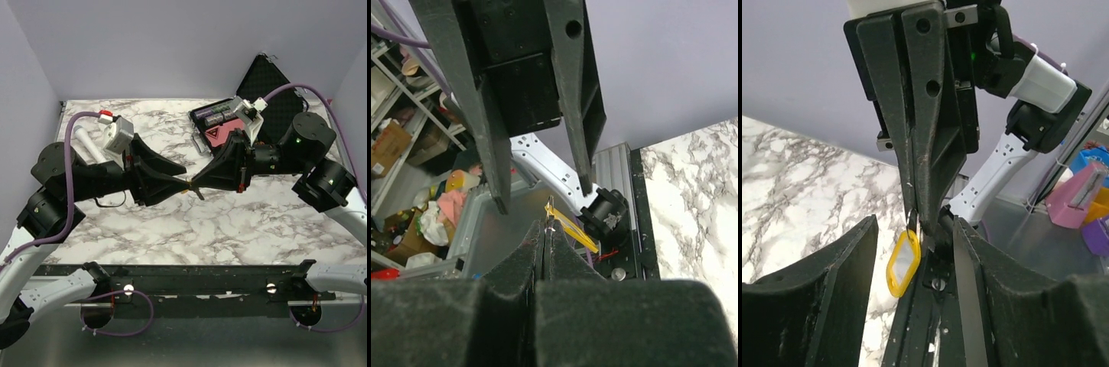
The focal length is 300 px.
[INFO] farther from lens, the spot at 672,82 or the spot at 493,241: The spot at 493,241
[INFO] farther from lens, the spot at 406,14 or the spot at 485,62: The spot at 406,14
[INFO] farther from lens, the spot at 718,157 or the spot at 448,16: The spot at 718,157
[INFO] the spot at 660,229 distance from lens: 61.8 centimetres
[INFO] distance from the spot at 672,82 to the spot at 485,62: 61.8 centimetres
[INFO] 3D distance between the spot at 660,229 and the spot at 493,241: 47.4 centimetres
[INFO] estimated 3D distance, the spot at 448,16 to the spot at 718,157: 65.5 centimetres
